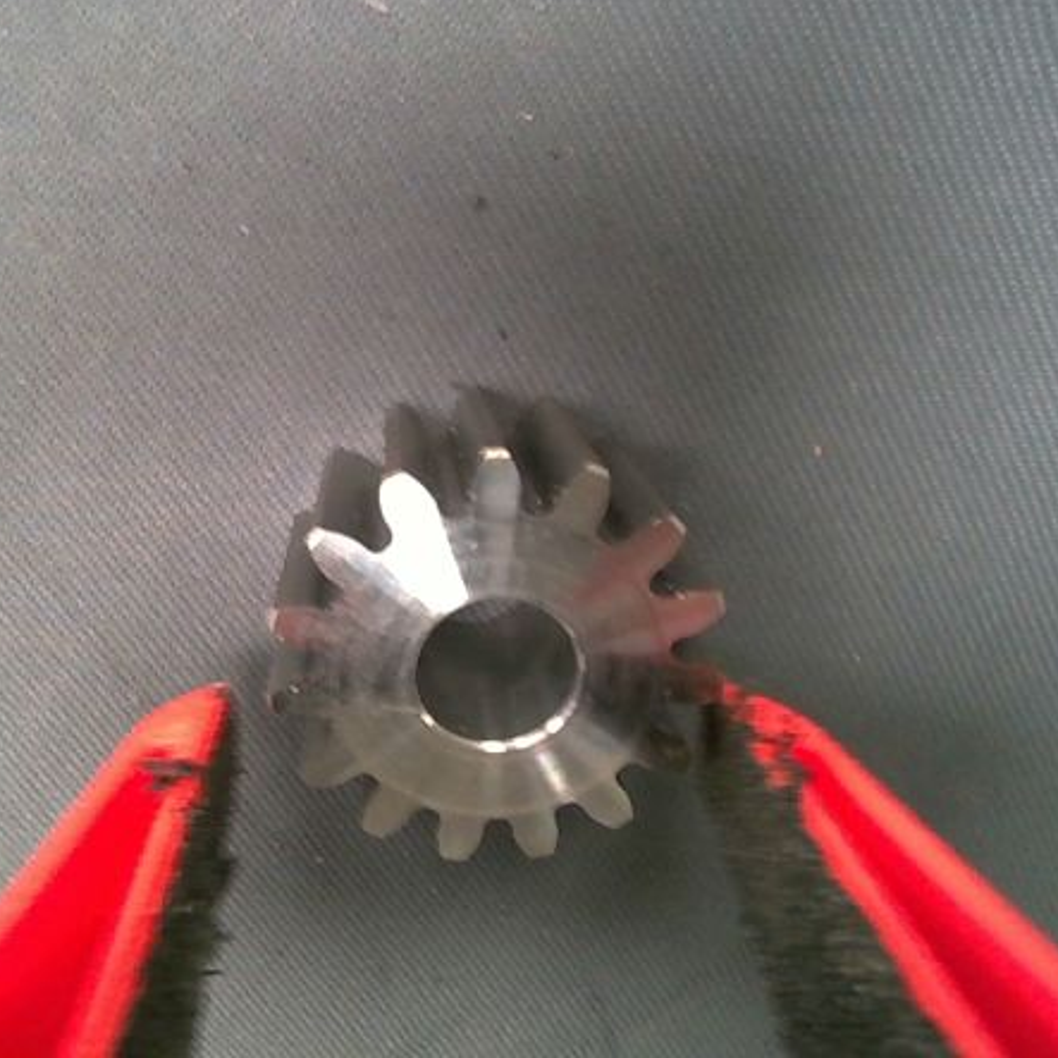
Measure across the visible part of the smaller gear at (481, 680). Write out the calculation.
True span ≈ 4.5 cm
Edge pixels: (437, 840), (559, 406)
Span in the image = sqrt((559 - 437)^2 + (840 - 406)^2) = 451 px
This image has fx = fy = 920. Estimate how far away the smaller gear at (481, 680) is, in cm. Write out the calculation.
Distance = focal length * true span / span in the image = 920 * 4.5 / 451 = 9.2 cm
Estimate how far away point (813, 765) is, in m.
0.077
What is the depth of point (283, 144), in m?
0.091
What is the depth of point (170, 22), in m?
0.088
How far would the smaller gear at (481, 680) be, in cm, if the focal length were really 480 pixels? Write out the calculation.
Distance = focal length * true span / span in the image = 480 * 4.5 / 451 = 4.8 cm
